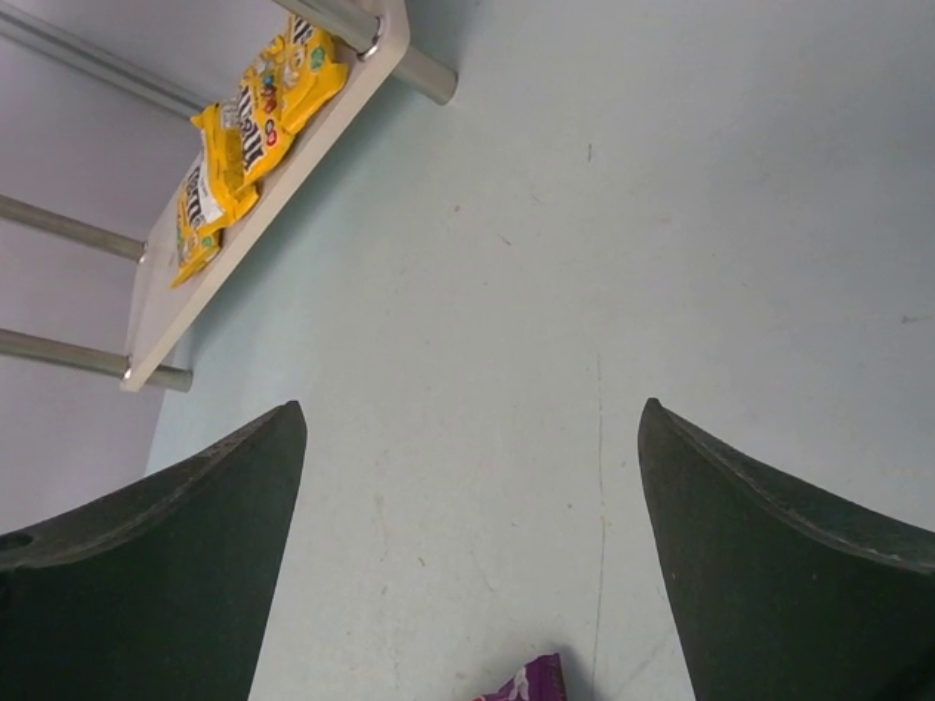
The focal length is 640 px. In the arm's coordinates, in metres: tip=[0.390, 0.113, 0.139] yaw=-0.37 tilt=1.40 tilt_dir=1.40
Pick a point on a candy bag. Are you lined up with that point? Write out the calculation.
Candy bag: pixel (315, 76)
Spot straight below the gripper: (737, 490)
Error right in the picture ≈ -0.189 m
Error up in the picture ≈ 0.282 m
Picture right, in the arm's axes = (cos(yaw), sin(yaw)) = (cos(-0.37), sin(-0.37)) = (0.932, -0.362)
Picture up, in the arm's axes = (-sin(yaw), cos(yaw)) = (0.362, 0.932)
Move = error right × picture right + error up × picture up = -0.189 × (0.932, -0.362) + 0.282 × (0.362, 0.932) = (-0.074, 0.331) m
Goal = tip + move = (0.390, 0.113) + (-0.074, 0.331) = (0.316, 0.444) m
Length of the move = √((-0.074)² + 0.331²) = 0.339 m
Lined up (within 0.02 m)? 0.339 ≥ 0.02, so no
